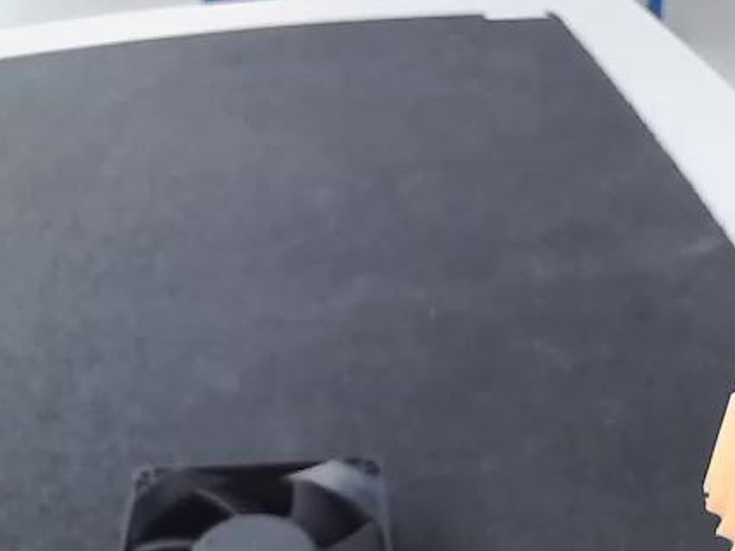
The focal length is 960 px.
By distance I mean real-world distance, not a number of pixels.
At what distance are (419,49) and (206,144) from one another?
273mm

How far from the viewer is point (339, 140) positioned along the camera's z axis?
27.09 inches

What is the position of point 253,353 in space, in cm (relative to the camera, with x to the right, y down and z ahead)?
(-5.5, 3.8, 46.3)

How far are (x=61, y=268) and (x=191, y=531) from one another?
0.863ft

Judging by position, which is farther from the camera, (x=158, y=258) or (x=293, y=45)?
(x=293, y=45)

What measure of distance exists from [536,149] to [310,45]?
329mm

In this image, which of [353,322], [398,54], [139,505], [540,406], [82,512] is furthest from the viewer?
[398,54]

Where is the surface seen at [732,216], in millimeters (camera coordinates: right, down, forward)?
(238, -38, 577)

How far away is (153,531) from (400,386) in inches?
5.88

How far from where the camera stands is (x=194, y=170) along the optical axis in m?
0.657

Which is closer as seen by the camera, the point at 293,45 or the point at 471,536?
the point at 471,536

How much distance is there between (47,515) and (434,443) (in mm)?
167

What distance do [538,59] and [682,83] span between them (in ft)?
0.448

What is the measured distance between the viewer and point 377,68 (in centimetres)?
83.1

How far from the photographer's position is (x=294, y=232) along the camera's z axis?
0.569 metres

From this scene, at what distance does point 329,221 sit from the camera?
57.8 cm

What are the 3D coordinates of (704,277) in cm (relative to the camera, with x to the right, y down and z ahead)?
(19.0, 0.1, 50.5)

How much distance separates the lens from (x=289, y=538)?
314 mm

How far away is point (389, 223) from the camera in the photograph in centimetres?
57.1

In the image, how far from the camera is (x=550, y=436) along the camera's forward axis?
1.314ft

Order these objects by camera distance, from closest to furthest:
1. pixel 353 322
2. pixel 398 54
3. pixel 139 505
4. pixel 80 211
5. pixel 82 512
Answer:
pixel 139 505 → pixel 82 512 → pixel 353 322 → pixel 80 211 → pixel 398 54

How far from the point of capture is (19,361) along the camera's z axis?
0.462 metres
